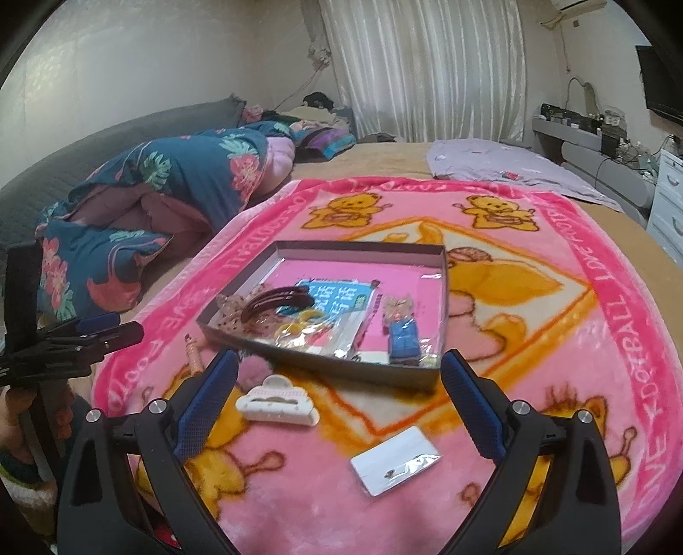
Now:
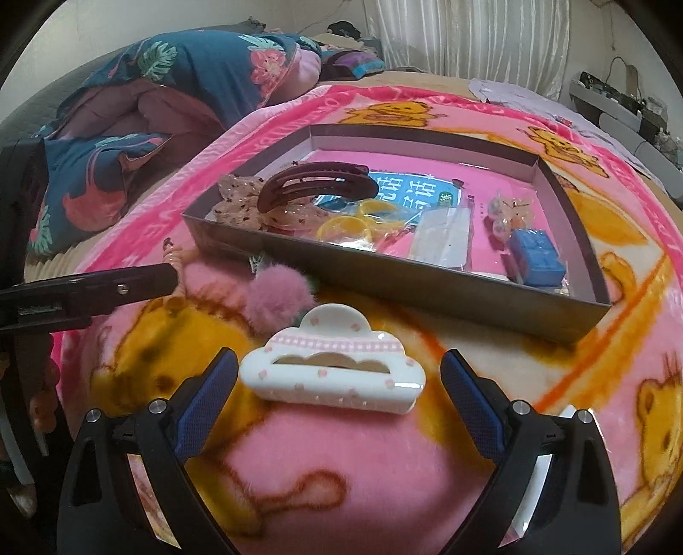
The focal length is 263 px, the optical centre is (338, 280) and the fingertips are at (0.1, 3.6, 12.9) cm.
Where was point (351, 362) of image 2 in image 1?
[283, 400]
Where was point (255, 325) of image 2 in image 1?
[243, 386]
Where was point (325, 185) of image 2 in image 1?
[280, 302]
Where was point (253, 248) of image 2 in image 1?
[239, 344]
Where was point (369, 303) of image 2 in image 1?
[302, 373]
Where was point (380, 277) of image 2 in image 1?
[303, 361]
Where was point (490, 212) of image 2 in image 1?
[384, 309]
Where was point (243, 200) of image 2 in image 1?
[233, 314]
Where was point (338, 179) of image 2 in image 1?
[287, 297]
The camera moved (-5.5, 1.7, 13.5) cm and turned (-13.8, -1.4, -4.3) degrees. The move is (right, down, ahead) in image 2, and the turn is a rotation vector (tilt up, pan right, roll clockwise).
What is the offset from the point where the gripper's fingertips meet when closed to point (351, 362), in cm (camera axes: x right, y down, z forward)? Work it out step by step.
Same point in image 1: (283, 400)
Lens distortion: too large to triangulate
Depth by eye: about 10.2 cm
Right of the camera = (x - centre x) * depth / focal length = (351 - 338) * 10.2 / 263 = 0.5 cm
Down from the camera = (y - centre y) * depth / focal length = (362 - 280) * 10.2 / 263 = 3.2 cm
Offset = (right, down, depth) - fingertips = (0.5, 3.2, 10.2) - (0.1, 3.6, 12.9) = (0.4, -0.4, -2.7) cm
Is that point where the fingertips would close? maybe
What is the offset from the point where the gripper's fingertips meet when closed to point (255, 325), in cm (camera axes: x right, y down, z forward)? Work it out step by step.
Same point in image 1: (243, 386)
Lens distortion: too large to triangulate
Depth by eye: about 13.2 cm
Right of the camera: about -4.3 cm
Down from the camera: about 2.4 cm
Offset = (right, down, depth) - fingertips = (-4.3, 2.4, 13.2) - (0.1, 3.6, 12.9) = (-4.4, -1.2, 0.3) cm
Is that point where the fingertips would close? maybe
